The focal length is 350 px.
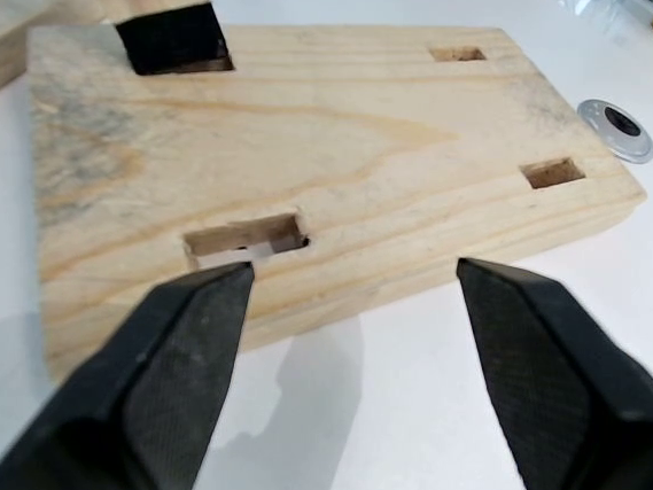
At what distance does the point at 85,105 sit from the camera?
130 mm

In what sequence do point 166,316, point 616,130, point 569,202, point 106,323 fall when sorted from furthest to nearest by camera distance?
point 616,130 → point 569,202 → point 106,323 → point 166,316

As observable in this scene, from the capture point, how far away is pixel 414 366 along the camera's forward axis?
12.7 centimetres

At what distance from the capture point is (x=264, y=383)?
0.116 meters

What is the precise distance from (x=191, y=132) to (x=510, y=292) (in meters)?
0.117

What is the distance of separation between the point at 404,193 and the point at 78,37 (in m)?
0.145

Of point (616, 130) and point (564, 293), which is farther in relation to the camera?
point (616, 130)

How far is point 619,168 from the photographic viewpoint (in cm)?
16.7

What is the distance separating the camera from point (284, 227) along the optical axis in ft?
0.409

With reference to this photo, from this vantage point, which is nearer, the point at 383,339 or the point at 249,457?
the point at 249,457

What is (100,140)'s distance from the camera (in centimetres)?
12.3

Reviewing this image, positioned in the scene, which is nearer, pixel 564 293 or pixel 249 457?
pixel 564 293

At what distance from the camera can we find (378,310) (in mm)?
136

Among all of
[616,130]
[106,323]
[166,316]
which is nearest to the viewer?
[166,316]

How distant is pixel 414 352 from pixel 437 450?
1.28 inches

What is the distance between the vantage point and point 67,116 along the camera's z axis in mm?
126

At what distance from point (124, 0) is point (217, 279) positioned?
10.8 centimetres

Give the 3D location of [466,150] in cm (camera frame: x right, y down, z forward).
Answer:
(6.2, -4.1, 15.2)

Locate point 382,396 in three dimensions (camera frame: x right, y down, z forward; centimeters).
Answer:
(2.0, 5.3, 12.0)

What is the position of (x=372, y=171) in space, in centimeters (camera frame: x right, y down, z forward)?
(1.8, -2.9, 13.6)

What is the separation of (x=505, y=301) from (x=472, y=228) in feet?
0.209

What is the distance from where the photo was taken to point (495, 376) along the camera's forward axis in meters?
0.078
